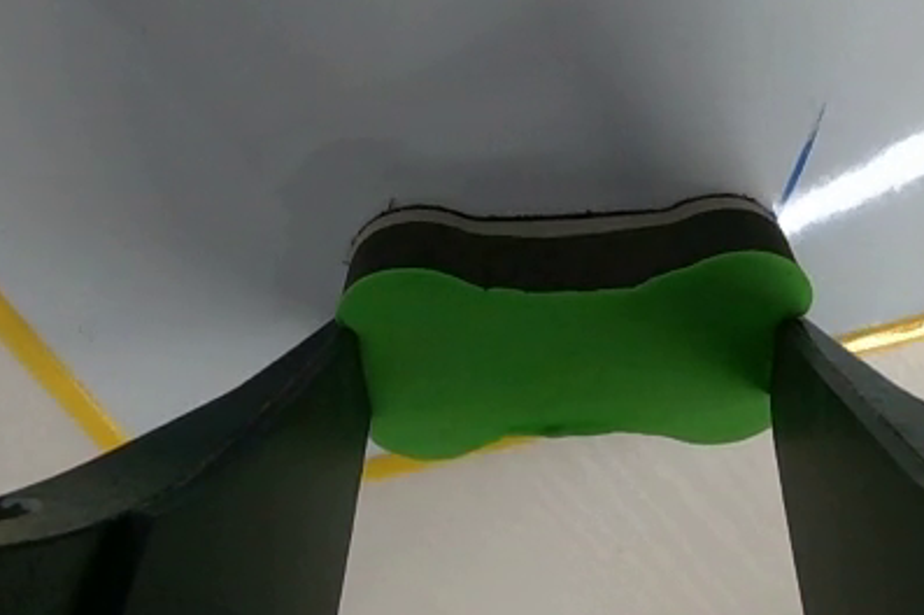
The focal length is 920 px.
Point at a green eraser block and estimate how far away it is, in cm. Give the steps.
Position in the image: (631, 322)
Edges: (360, 336), (785, 320)
Size in the image = √((785 − 360)² + (336 − 320)²) = 425 px
Real size ≈ 6.4 cm
Depth = focal length × real size ÷ size in the image = 920 × 6.4 ÷ 425 = 13.9 cm
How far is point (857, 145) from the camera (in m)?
0.144
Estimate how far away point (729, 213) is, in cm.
14.2
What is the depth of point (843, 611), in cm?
10.6
